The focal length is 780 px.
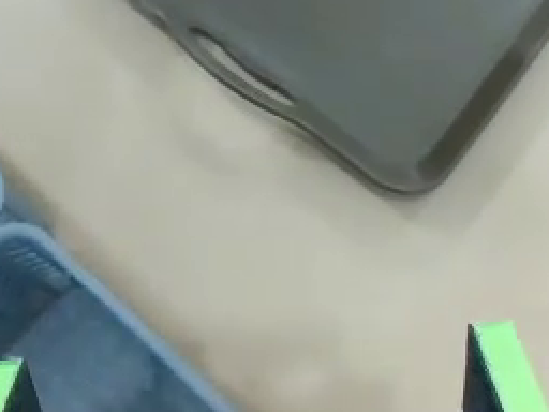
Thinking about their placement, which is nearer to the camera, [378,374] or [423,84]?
[378,374]

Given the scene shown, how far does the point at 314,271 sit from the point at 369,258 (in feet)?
0.116

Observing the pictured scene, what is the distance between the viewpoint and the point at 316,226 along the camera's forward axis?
19.06 inches

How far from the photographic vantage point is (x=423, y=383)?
46.2cm

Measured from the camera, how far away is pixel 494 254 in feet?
1.566

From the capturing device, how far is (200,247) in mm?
482

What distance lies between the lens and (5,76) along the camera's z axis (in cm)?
51.0

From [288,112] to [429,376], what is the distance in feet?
0.596

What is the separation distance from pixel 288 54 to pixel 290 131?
52 millimetres

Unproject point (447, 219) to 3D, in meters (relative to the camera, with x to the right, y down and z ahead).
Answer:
(0.109, 0.010, 0.482)

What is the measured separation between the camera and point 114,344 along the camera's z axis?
46.5 centimetres

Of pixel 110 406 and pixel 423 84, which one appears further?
pixel 423 84

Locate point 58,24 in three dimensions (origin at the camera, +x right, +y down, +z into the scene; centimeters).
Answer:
(-14.9, -12.6, 51.7)

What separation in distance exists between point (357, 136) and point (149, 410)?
0.213m

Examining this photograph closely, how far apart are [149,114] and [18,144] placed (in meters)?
0.091

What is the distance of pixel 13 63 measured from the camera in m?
0.512

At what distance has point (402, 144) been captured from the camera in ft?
1.606

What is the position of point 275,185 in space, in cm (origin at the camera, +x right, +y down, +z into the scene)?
(0.1, -1.3, 49.0)

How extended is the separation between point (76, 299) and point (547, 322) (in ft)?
0.967

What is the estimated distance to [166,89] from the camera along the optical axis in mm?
505
